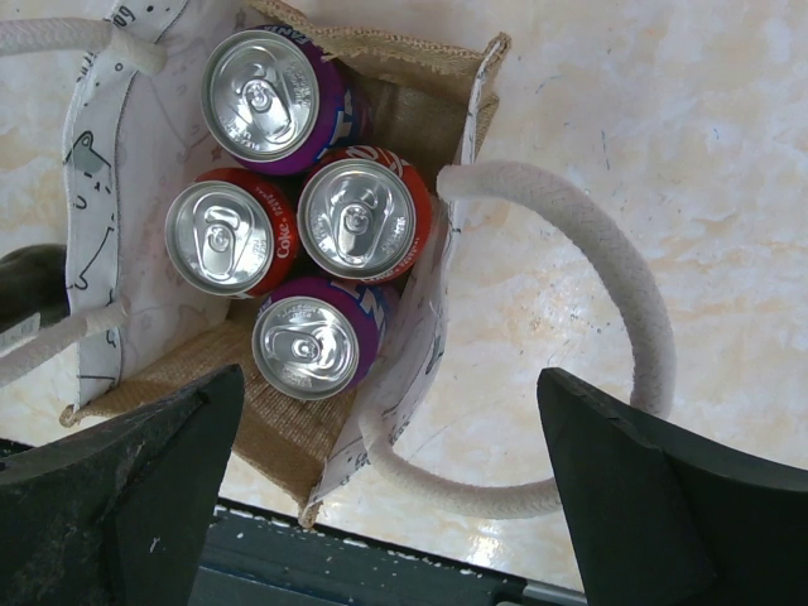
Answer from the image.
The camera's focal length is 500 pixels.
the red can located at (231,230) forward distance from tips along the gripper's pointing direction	0.094 m
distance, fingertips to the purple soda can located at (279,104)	0.134 m
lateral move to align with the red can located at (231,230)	Left: 0.076 m
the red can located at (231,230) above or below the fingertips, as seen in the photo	Above
